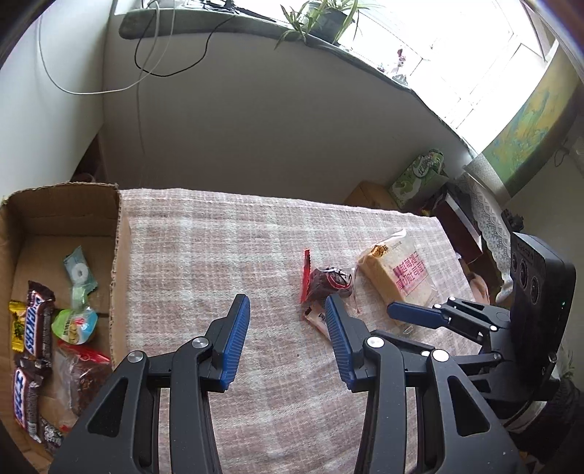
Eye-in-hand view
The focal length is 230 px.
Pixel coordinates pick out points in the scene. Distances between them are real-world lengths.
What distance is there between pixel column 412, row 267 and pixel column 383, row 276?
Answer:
about 0.049m
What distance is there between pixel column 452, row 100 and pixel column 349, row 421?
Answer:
about 2.290m
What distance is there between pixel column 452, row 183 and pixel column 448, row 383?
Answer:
about 1.308m
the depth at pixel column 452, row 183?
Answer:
about 0.968m
